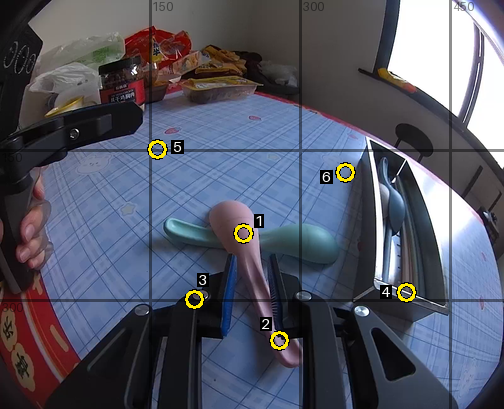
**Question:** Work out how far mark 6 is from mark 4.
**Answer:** Close to 202 millimetres.

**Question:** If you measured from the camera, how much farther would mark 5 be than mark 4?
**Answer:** About 151 millimetres further away.

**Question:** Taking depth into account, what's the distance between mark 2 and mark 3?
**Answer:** Roughly 65 millimetres.

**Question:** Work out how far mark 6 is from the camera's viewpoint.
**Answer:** Approximately 257 millimetres.

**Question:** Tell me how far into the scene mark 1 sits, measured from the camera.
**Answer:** Mark 1 sits about 141 millimetres away.

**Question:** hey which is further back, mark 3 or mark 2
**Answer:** Mark 2 is deeper.

